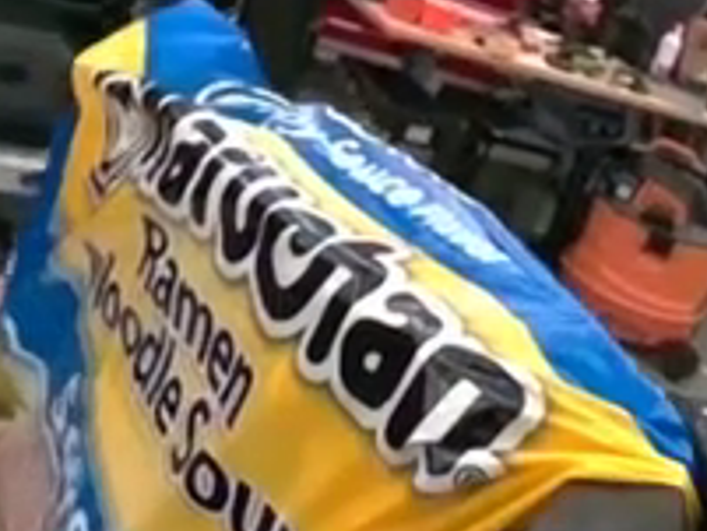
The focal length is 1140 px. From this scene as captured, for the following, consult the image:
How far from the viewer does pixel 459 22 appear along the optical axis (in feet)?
10.94

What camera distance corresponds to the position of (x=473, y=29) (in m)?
3.30

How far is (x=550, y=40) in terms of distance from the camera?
137.69 inches

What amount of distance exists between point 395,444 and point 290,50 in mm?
564

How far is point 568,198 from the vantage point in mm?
3306

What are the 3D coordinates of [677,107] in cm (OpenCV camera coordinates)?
(99.2, -48.5, 336.4)

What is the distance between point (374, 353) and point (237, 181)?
3.2cm

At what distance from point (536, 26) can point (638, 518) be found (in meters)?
3.63

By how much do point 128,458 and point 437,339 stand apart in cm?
4.4

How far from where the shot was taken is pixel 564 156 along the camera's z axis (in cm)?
329.5

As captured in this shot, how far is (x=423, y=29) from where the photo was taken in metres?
3.13

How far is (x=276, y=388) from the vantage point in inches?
4.34

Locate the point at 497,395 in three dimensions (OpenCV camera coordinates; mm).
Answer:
(12, 10, 91)

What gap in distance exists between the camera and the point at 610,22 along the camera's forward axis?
145.30 inches

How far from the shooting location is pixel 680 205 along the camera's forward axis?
318.1 centimetres

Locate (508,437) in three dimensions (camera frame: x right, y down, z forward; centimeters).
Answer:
(1.2, 1.4, 8.9)
